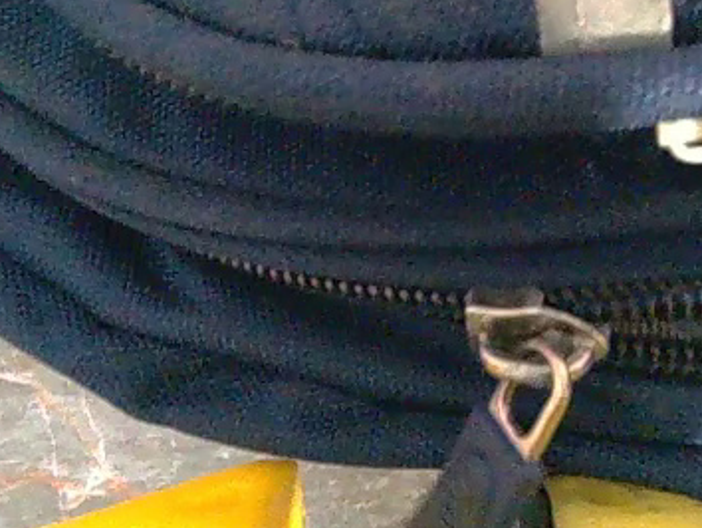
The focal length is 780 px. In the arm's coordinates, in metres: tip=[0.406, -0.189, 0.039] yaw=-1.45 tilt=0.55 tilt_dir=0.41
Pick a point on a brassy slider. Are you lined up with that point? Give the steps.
Brassy slider: at (530, 326)
Where the gripper would land: (401, 496)
Error right in the picture ≈ 0.016 m
Error up in the picture ≈ 0.022 m
Picture right, in the arm's axes = (cos(yaw), sin(yaw)) = (cos(-1.45), sin(-1.45)) = (0.121, -0.993)
Picture up, in the arm's axes = (-sin(yaw), cos(yaw)) = (0.993, 0.121)
Move = error right · picture right + error up · picture up = 0.016 · (0.121, -0.993) + 0.022 · (0.993, 0.121) = (0.024, -0.013) m
Goal = tip + move = (0.406, -0.189) + (0.024, -0.013) = (0.430, -0.202) m
Distance to move = √(0.024² + (-0.013)²) = 0.027 m
Lined up (within 0.02 m)? 0.027 ≥ 0.02, so no
